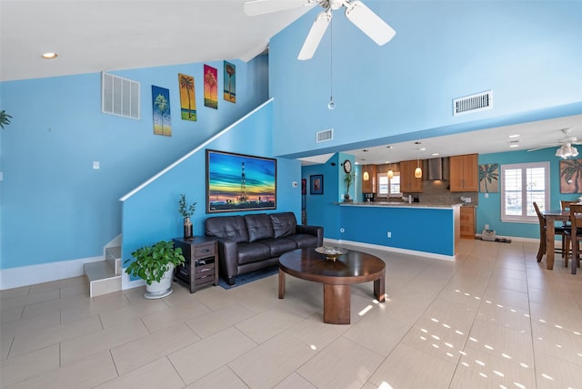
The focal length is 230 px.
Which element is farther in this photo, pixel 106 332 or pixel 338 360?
pixel 106 332

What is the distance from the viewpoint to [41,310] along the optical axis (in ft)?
8.51

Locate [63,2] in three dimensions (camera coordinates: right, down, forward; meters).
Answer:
(-2.11, -1.78, 2.17)

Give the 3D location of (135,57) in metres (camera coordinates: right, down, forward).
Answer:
(-2.52, -2.22, 3.81)

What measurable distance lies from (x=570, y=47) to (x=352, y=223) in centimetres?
455

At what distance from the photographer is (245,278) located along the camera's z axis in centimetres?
359

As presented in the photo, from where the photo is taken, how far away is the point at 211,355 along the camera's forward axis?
73.2 inches

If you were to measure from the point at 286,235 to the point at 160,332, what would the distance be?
2.75 m

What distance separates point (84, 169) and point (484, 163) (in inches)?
379

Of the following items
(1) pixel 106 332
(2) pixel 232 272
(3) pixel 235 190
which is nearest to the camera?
(1) pixel 106 332

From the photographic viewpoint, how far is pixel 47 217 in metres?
3.47

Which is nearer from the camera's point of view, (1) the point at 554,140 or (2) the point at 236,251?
(2) the point at 236,251

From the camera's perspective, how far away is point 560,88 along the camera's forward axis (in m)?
2.27

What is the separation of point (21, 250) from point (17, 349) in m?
2.08

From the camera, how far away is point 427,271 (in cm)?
388

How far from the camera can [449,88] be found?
113 inches

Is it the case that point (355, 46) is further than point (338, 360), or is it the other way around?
point (355, 46)

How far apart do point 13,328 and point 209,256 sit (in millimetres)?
1874

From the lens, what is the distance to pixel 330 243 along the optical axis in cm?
616

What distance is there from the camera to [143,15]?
9.29 feet

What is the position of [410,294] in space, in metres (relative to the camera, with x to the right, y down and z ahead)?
(1.53, 1.28, 2.99)

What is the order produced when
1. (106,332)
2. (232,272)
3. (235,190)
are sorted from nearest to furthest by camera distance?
(106,332), (232,272), (235,190)

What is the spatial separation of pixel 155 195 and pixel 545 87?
478cm
